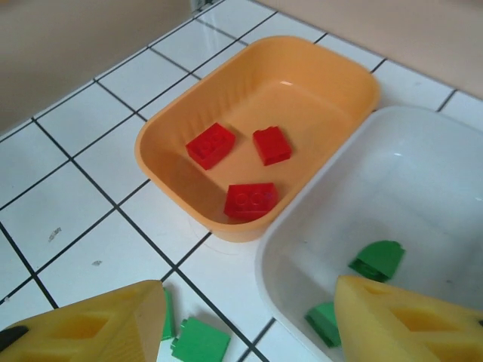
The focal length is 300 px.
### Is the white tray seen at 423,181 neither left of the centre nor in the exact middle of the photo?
Yes.

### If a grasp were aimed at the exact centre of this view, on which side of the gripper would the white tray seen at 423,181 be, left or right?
Right.

